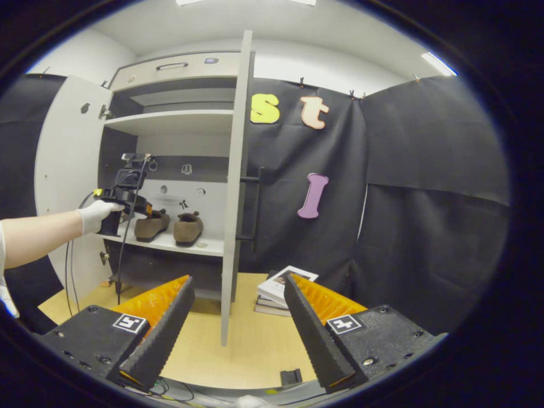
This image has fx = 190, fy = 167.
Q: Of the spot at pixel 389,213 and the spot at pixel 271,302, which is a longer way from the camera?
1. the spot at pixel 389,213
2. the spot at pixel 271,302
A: 1
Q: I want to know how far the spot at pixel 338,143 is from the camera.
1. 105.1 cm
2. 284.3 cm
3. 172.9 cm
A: 1
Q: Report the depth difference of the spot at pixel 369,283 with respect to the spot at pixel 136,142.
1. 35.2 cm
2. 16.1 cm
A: 1
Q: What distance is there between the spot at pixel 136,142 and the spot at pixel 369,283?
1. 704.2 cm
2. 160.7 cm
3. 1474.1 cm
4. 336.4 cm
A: 2
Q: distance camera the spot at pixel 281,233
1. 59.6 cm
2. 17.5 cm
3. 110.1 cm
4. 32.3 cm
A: 3
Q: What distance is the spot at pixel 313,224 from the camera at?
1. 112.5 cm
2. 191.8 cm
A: 1
